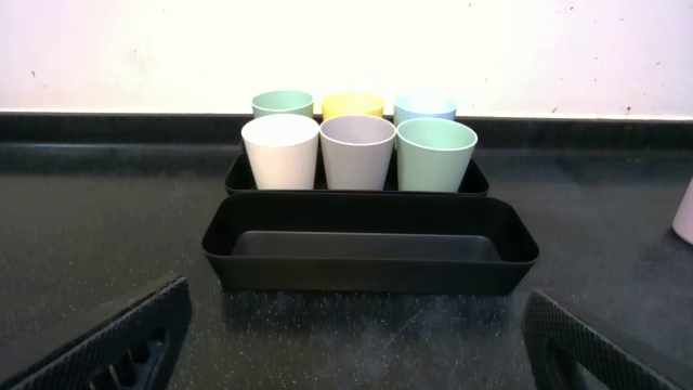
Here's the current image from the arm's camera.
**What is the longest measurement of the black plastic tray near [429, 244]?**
Approx. 26.0 cm

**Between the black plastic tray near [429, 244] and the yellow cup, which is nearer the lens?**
The black plastic tray

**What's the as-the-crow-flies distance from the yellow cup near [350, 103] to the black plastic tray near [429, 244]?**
Approx. 20.8 cm

